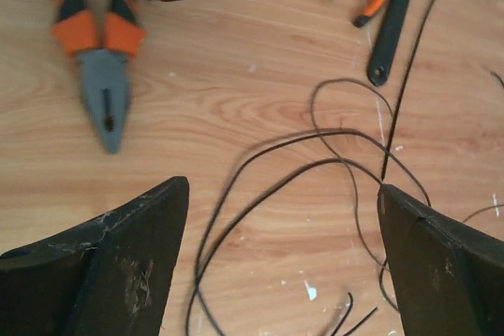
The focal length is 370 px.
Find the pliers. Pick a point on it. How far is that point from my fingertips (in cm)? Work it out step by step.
Where the fingertips would meet: pixel (281, 188), depth ~ 14.9 cm
Pliers: pixel (103, 60), depth ~ 23.5 cm
Ahead = object depth - fingertip depth = 23.5 - 14.9 = 8.6 cm
Right of the fingertips ~ -11.5 cm
Down from the fingertips ~ -7.2 cm
Total distance = sqrt(ahead**2 + right**2 + down**2) = sqrt(8.6**2 + (-11.5)**2 + (-7.2)**2) = 16.1 cm
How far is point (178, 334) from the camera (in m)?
0.256
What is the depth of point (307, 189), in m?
0.312
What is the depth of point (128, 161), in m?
0.252
